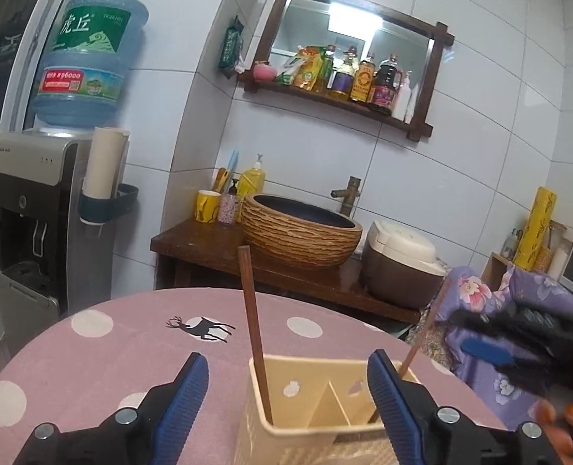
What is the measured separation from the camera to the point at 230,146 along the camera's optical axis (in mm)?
1176

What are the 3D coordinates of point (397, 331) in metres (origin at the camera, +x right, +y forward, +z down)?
(0.326, 0.821, 0.283)

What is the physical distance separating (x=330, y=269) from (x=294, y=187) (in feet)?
1.370

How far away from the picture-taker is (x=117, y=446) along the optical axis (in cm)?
5.7

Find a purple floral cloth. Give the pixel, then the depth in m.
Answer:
(533,289), 0.840 m

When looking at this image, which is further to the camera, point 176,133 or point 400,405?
point 176,133

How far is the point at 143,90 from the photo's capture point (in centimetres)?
76.3

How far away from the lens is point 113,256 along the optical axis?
0.888 metres

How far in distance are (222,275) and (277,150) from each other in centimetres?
56.4

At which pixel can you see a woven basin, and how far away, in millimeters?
(301, 232), 793 millimeters

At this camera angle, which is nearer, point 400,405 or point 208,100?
point 400,405

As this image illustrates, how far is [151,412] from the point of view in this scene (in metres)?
0.075

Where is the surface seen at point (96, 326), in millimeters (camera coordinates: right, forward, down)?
(-288, 378, 132)

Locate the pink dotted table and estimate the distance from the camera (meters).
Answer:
[87, 391], 0.265 meters

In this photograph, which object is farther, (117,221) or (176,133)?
(117,221)

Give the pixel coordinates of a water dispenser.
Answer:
[38, 221]

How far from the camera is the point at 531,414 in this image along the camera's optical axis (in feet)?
1.819

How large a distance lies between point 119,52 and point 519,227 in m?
1.676

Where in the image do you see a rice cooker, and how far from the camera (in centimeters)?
(401, 261), 73.3 centimeters

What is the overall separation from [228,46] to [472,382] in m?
1.247

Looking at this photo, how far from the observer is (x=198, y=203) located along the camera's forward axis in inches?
41.60

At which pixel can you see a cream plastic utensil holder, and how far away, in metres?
[312, 446], 0.153 metres

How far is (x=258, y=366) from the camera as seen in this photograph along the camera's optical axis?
0.627 feet
